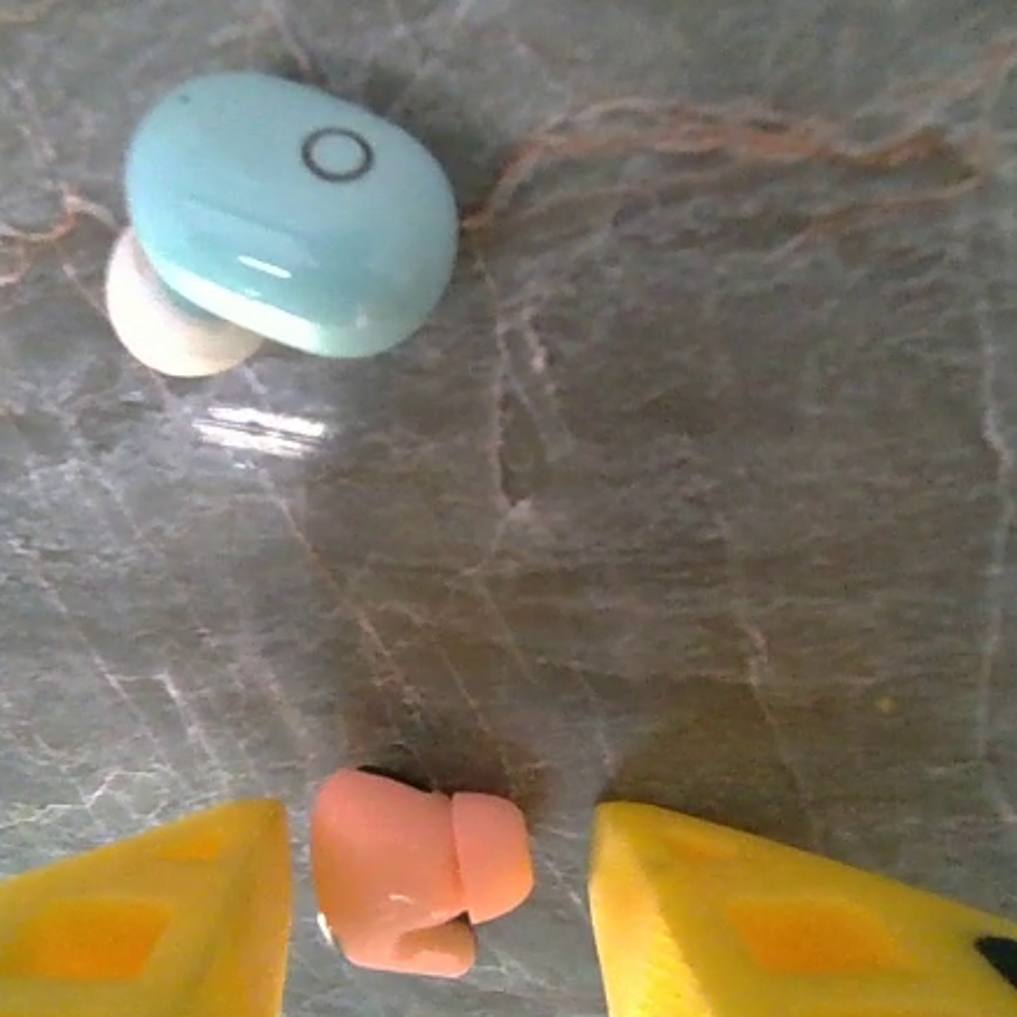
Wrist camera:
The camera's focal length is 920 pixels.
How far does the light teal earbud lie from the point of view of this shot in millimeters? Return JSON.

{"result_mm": 53}

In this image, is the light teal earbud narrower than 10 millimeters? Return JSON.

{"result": false}

